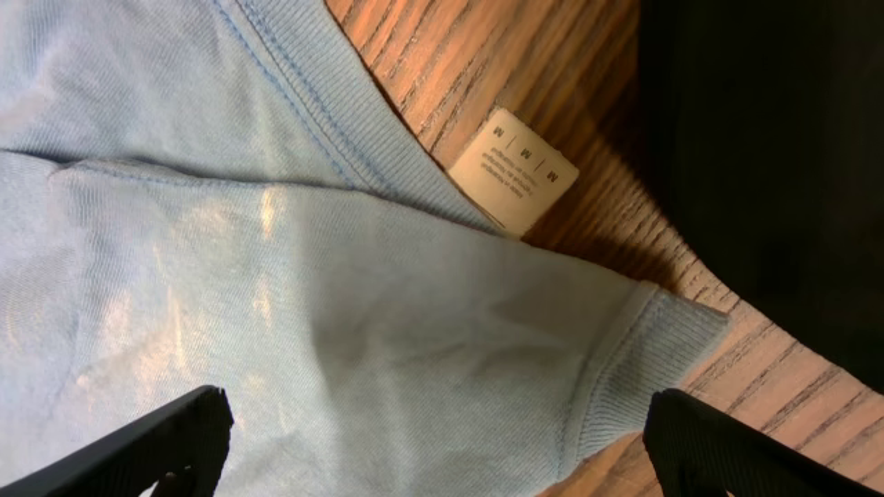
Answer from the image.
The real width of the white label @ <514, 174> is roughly 1.0 in.
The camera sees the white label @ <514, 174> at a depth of 4.5 in.
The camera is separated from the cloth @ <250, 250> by 5.2 in.
